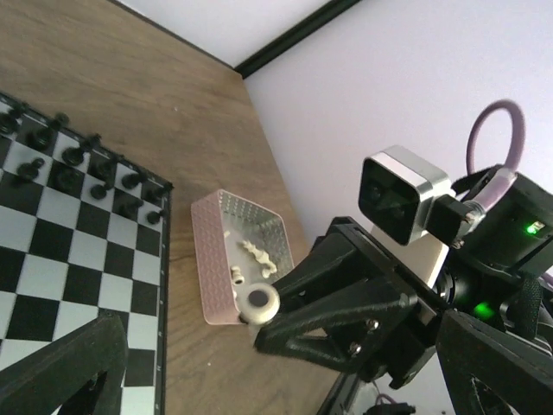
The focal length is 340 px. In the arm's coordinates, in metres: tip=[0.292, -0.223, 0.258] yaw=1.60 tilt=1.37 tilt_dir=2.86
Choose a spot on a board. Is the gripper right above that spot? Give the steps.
Board: at (78, 259)
Going straight down, the gripper lands: left of the image
Error right in the image ≈ 0.022 m
Error up in the image ≈ 0.132 m
Image right, in the arm's axes = (cos(yaw), sin(yaw)) = (cos(1.60), sin(1.60)) = (-0.029, 1.000)
Image up, in the arm's axes = (-sin(yaw), cos(yaw)) = (-1.000, -0.029)
Move = error right * image right + error up * image up = 0.022 * (-0.029, 1.000) + 0.132 * (-1.000, -0.029) = (-0.133, 0.018) m
Target = tip + move = (0.292, -0.223) + (-0.133, 0.018) = (0.159, -0.205) m
Distance to move = sqrt((-0.133)^2 + 0.018^2) = 0.134 m
Lined up (within 0.02 m)? 0.134 >= 0.02, so no
